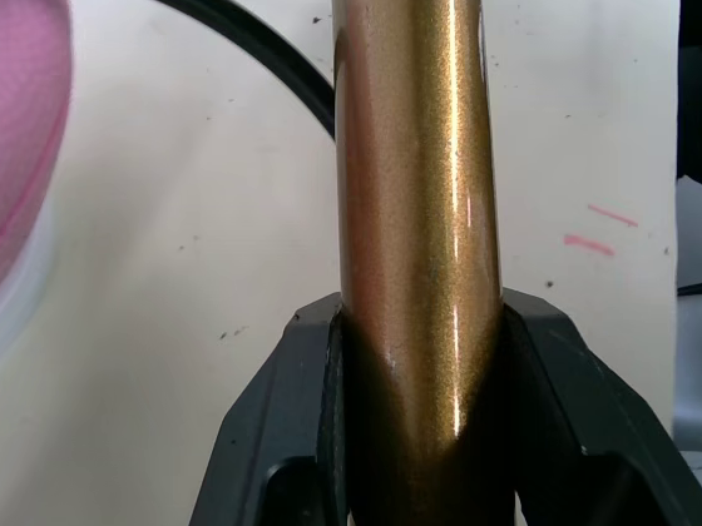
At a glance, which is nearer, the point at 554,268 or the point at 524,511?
the point at 524,511

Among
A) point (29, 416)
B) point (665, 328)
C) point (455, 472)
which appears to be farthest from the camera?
point (665, 328)

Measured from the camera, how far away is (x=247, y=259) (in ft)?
0.524

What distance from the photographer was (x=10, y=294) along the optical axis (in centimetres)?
14.2

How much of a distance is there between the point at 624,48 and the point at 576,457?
0.878 ft

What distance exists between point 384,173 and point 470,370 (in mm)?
32

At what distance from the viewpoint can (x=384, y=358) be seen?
7.3 centimetres

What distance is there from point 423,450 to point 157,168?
140 millimetres

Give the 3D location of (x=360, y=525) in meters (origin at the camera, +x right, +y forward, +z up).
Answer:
(0.001, 0.074, -0.039)

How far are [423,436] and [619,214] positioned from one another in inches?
6.45

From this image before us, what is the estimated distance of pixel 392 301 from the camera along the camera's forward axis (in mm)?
74

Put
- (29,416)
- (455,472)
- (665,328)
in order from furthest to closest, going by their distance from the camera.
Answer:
(665,328), (29,416), (455,472)

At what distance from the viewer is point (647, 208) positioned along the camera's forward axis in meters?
0.198

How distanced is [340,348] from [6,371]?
0.343 ft

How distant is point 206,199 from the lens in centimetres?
16.9

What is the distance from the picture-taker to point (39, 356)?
0.444ft

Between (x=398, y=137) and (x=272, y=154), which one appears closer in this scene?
(x=398, y=137)

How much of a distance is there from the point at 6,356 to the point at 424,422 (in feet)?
0.395

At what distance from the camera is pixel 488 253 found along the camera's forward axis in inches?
3.06

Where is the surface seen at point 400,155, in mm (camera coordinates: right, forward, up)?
(8, 77, 17)

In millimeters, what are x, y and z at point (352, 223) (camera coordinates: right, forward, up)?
(0, 81, 6)

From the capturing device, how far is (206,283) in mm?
153

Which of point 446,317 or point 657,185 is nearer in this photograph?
point 446,317
